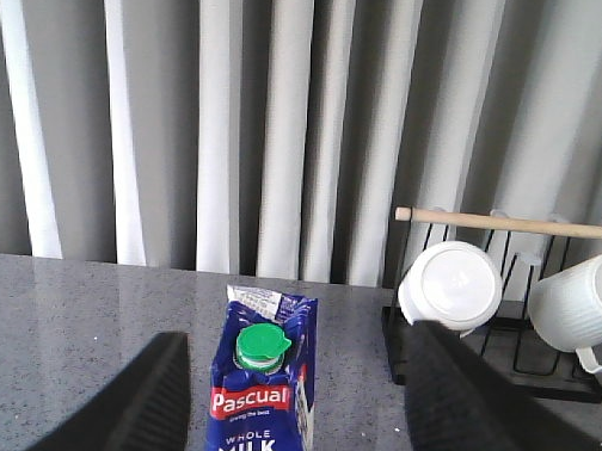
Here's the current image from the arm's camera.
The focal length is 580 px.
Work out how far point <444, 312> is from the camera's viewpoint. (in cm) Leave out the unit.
55.1
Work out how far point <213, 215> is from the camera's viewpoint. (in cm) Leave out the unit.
77.6
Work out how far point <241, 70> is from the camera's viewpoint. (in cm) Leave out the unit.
70.6
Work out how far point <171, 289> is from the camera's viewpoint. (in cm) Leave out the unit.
75.3
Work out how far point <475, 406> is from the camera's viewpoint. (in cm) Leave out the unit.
8.4
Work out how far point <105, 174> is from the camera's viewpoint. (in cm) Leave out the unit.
79.7
